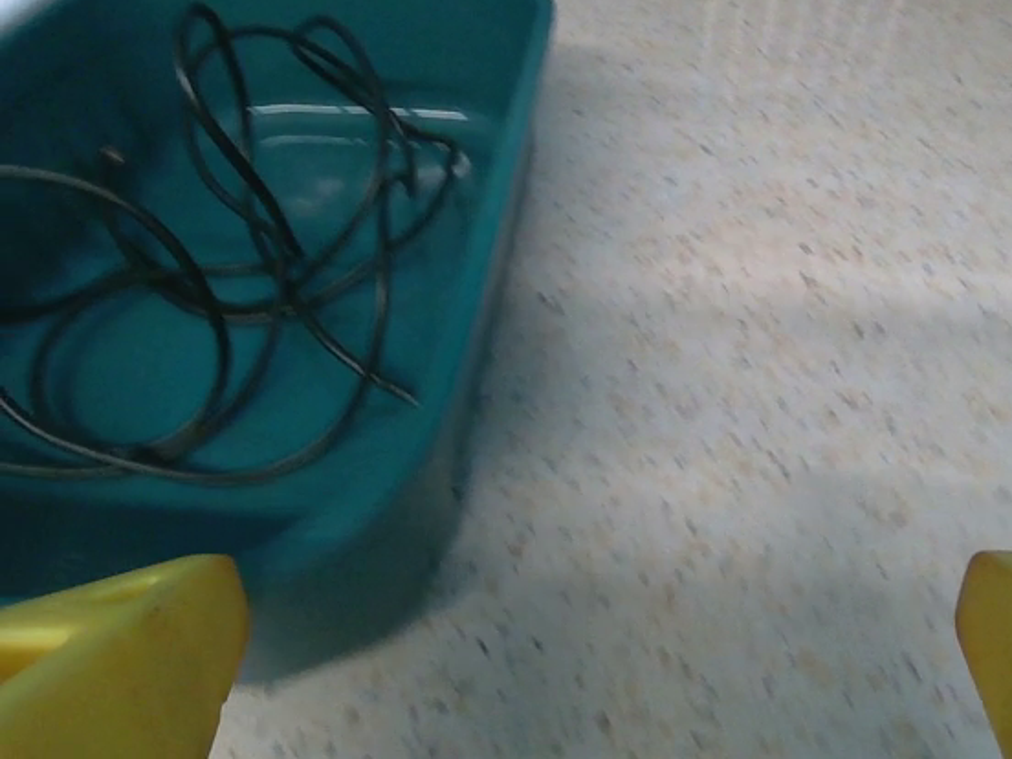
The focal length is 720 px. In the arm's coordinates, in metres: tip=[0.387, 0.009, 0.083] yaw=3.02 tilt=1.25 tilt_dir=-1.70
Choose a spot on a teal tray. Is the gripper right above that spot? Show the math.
Teal tray: pixel (497, 246)
Going straight down, the gripper lands at: (592, 749)
Gap right in the picture: about -0.021 m
Gap up in the picture: about 0.083 m
Picture right, in the arm's axes = (cos(yaw), sin(yaw)) = (cos(3.02), sin(3.02)) = (-0.993, 0.121)
Picture up, in the arm's axes = (-sin(yaw), cos(yaw)) = (-0.121, -0.993)
Move = gap right * picture right + gap up * picture up = -0.021 * (-0.993, 0.121) + 0.083 * (-0.121, -0.993) = (0.011, -0.085) m
New position = tip + move = (0.387, 0.009) + (0.011, -0.085) = (0.398, -0.076) m
Length of the move = sqrt(0.011^2 + (-0.085)^2) = 0.086 m
Lined up (within 0.02 m)? 0.086 >= 0.02, so no
